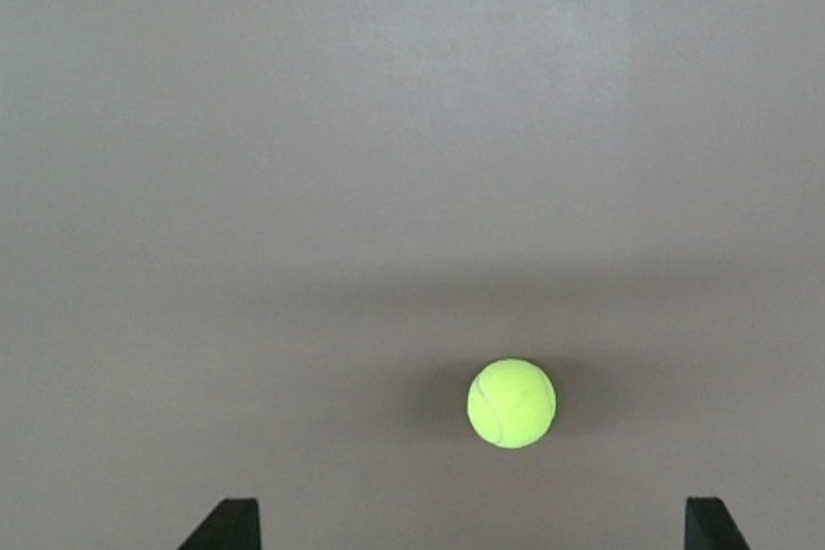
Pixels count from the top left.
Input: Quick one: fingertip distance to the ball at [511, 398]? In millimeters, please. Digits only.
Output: 342
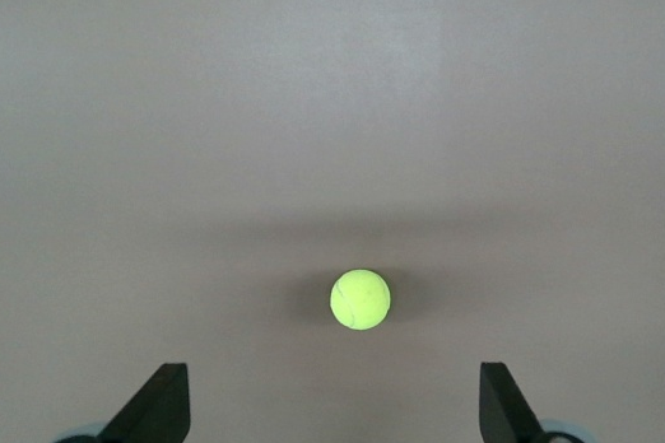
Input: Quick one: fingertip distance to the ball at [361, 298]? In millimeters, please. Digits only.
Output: 349
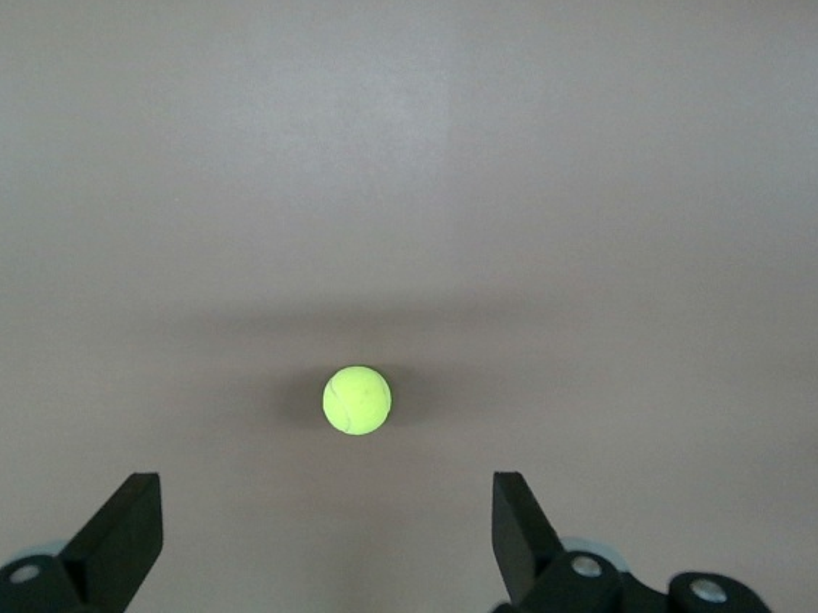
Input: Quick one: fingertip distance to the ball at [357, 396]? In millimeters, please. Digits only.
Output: 347
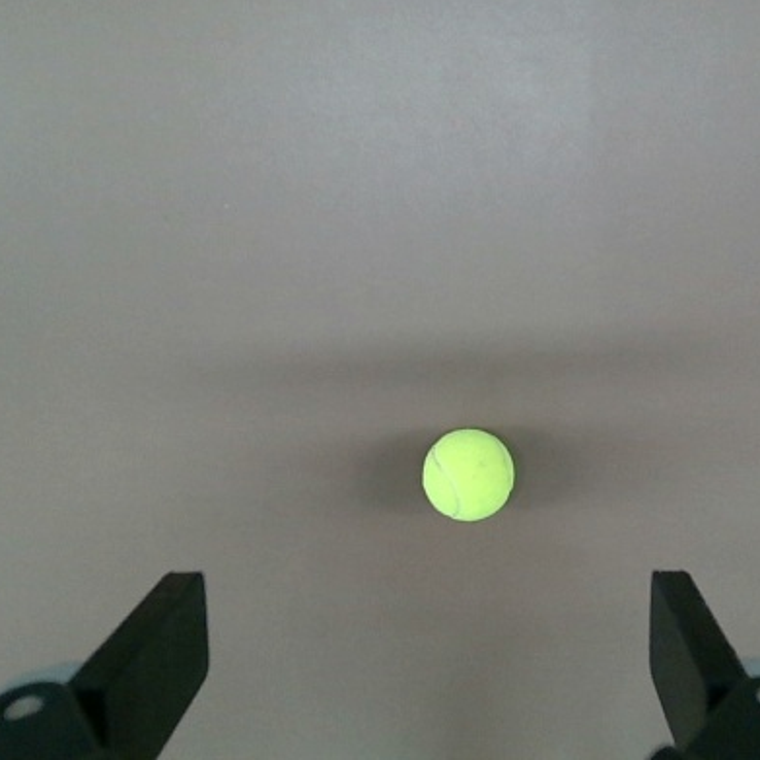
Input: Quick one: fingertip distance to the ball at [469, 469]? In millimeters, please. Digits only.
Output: 350
